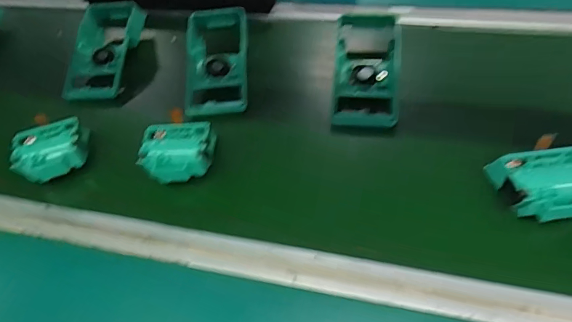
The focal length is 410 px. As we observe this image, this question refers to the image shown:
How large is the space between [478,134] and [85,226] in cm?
67.5

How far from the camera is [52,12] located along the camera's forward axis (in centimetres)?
80.5

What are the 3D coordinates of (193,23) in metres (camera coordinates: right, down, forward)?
(-0.133, -0.195, 0.586)

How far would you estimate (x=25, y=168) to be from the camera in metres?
0.448

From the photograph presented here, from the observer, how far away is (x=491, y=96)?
2.446 feet

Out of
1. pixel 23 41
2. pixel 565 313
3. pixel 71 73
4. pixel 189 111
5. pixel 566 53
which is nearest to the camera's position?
pixel 565 313

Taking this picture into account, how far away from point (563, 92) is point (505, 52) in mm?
113

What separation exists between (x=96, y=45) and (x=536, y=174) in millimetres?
617

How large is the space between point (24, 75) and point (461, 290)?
0.883m

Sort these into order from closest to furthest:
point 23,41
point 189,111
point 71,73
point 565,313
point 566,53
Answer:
1. point 565,313
2. point 189,111
3. point 71,73
4. point 566,53
5. point 23,41

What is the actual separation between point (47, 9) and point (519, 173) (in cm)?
84.3

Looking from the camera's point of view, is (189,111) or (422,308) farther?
(189,111)

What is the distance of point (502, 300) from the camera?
1.175 feet

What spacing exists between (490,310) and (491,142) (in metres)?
0.491

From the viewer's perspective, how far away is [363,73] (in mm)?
529

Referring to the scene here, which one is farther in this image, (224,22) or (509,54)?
(509,54)

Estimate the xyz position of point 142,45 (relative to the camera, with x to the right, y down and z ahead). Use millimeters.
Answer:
(-226, -180, 642)

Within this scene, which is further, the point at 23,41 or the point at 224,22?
the point at 23,41

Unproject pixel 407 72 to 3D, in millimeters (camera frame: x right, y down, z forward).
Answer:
(220, -159, 755)

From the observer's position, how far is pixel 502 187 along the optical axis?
0.416 meters

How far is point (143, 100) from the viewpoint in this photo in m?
0.608

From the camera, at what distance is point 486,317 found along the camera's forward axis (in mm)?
347

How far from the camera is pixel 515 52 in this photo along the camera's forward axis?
70.3 centimetres
